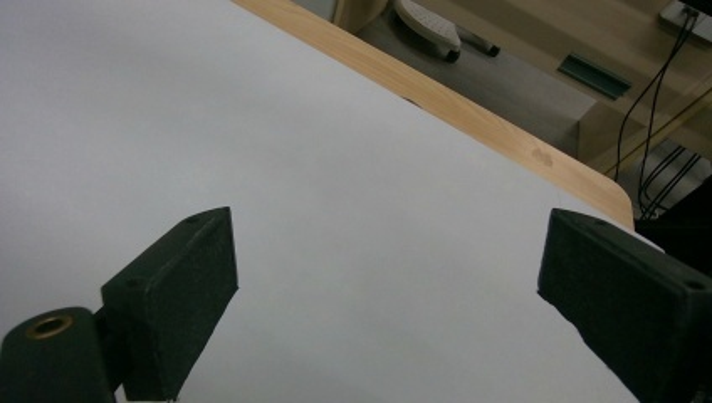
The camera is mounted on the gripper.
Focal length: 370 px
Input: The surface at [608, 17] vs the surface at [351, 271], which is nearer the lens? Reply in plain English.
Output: That would be the surface at [351, 271].
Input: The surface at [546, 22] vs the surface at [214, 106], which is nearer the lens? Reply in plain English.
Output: That would be the surface at [214, 106].
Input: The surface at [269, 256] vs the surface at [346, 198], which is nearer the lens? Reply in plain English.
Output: That would be the surface at [269, 256].
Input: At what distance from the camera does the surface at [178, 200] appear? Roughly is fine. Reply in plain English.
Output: Somewhere near 203 mm.
